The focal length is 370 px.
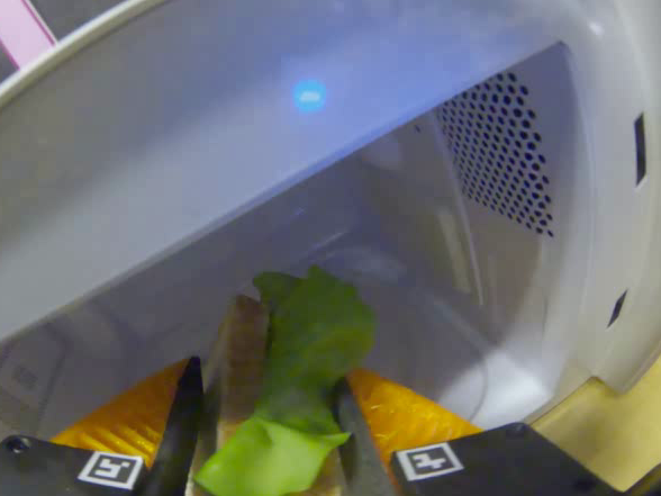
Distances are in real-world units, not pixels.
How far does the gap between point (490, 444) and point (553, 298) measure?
78 millimetres

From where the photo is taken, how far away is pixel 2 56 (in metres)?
0.240

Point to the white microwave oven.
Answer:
(658,140)

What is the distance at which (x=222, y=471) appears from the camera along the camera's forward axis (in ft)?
0.251

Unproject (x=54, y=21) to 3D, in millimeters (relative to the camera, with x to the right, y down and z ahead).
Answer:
(-307, -300, 247)

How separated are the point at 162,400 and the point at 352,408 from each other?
57mm

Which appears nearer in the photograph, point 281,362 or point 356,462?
point 356,462

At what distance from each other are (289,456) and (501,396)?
13.1 cm

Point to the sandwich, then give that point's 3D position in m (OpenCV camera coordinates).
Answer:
[271, 408], at (-0.015, 0.055, 0.098)

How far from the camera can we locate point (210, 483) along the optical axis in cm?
7.3

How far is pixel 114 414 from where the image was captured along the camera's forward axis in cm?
7.9

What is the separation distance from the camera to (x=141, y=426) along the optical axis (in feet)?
0.249

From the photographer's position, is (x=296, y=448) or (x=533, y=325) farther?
(x=533, y=325)

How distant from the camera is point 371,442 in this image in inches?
3.12

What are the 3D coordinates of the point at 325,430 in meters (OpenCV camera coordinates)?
(0.001, 0.061, 0.096)

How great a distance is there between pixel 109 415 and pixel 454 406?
6.44 inches

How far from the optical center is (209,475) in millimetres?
75

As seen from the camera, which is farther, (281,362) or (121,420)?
(281,362)

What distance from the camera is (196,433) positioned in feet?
0.298
